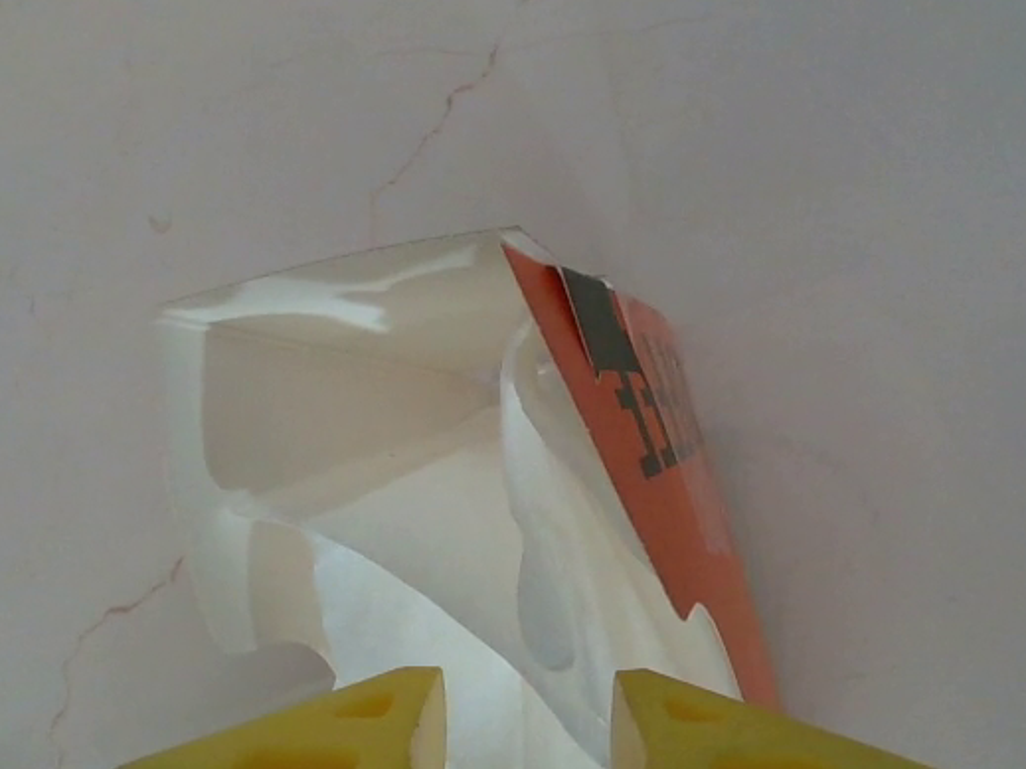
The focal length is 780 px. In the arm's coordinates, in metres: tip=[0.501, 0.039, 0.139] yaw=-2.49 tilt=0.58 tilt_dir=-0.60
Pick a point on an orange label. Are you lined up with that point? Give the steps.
Orange label: at (611, 344)
Where the gripper would land: (615, 586)
Offset right in the image: about 0.008 m
Offset up in the image: about 0.048 m
Image right, in the arm's axes = (cos(yaw), sin(yaw)) = (cos(-2.49), sin(-2.49)) = (-0.795, -0.606)
Image up, in the arm's axes = (-sin(yaw), cos(yaw)) = (0.606, -0.795)
Move = offset right * image right + offset up * image up = 0.008 * (-0.795, -0.606) + 0.048 * (0.606, -0.795) = (0.023, -0.043) m
Target = tip + move = (0.501, 0.039) + (0.023, -0.043) = (0.524, -0.004) m
Length of the move = sqrt(0.023^2 + (-0.043)^2) = 0.049 m
Lined up (within 0.02 m)? 0.049 >= 0.02, so no
